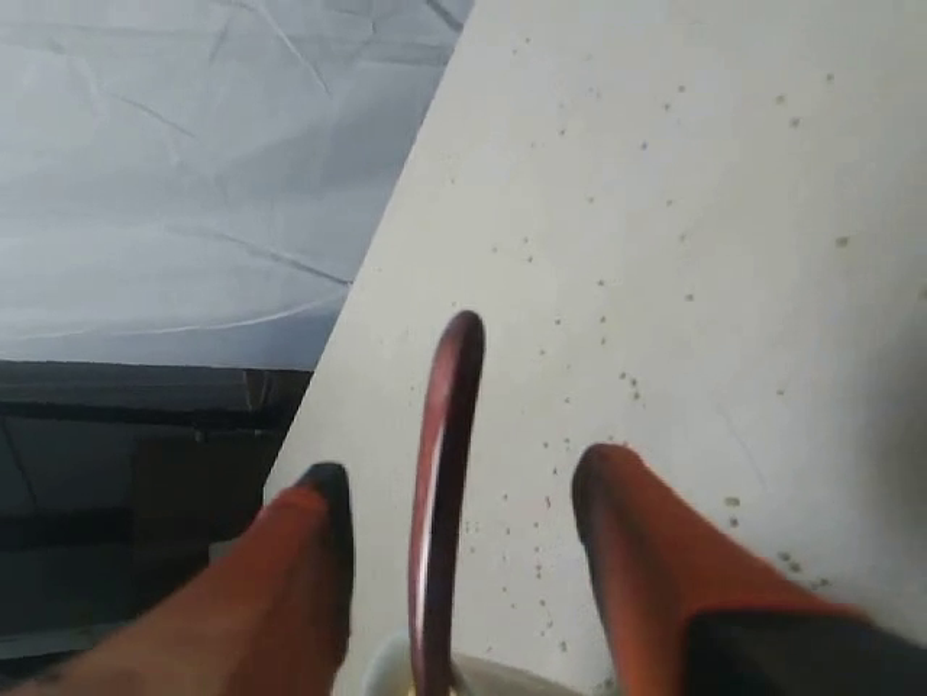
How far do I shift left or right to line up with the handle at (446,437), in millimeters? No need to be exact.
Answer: 4 millimeters left
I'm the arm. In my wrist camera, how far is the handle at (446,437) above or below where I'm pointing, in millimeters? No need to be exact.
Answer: 24 millimeters up
